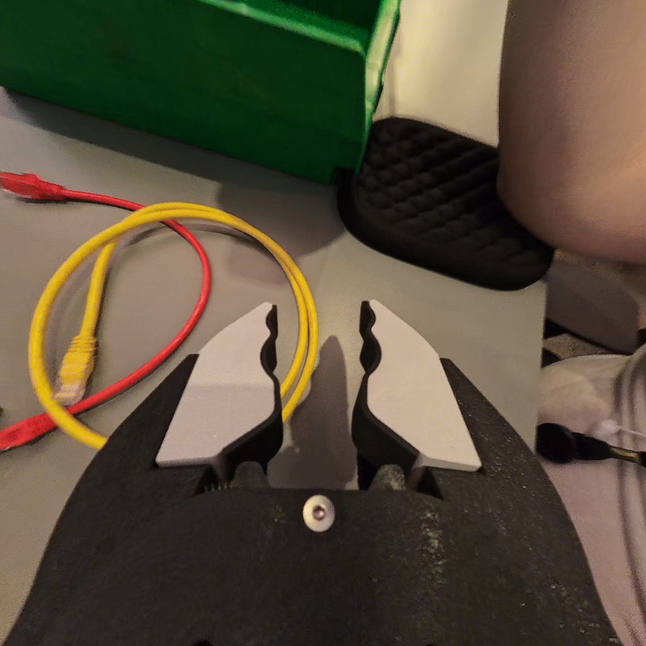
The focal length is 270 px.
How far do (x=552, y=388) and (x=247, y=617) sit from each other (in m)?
0.339

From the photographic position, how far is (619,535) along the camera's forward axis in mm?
192

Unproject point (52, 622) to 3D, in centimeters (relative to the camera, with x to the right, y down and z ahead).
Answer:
(-4.0, 4.4, 4.0)

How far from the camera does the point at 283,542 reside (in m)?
0.045

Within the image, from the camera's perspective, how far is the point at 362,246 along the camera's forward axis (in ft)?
0.716

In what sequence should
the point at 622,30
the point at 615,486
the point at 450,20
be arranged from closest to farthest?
the point at 622,30 < the point at 615,486 < the point at 450,20

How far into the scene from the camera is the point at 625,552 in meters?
0.188

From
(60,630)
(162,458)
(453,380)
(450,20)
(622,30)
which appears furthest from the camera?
(450,20)

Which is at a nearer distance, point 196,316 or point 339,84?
point 339,84

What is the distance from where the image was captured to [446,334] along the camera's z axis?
21.0cm

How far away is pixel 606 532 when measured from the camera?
0.646ft

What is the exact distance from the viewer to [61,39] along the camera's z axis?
15.6cm

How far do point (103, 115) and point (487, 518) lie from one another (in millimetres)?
323

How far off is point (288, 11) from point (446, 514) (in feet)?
1.318

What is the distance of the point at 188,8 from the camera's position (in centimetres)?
12.4

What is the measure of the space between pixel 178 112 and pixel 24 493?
9.99 inches

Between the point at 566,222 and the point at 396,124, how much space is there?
0.149 m

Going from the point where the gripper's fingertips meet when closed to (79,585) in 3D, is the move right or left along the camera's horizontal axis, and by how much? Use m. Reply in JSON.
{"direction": "left", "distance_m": 0.038}

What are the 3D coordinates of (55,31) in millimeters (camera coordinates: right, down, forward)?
(-150, -164, 152)

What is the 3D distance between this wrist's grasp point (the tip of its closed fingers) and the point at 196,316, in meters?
0.093

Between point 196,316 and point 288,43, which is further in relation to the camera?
point 196,316

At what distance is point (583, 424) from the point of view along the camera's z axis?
0.238 m

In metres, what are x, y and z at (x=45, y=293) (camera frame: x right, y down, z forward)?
(-0.167, -0.018, 0.163)

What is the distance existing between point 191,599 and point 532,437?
238 millimetres

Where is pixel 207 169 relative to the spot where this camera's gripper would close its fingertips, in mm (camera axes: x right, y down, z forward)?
(-91, -114, 73)

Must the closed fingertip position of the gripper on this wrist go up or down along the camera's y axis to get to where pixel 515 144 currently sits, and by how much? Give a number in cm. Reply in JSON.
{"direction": "up", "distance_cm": 11.0}
